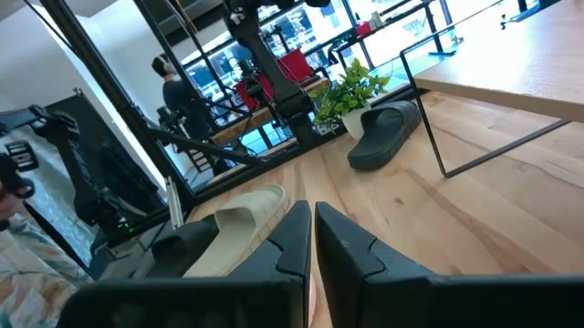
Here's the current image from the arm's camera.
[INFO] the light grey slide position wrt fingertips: left by 0.077 m / down by 0.188 m / forward by 0.320 m
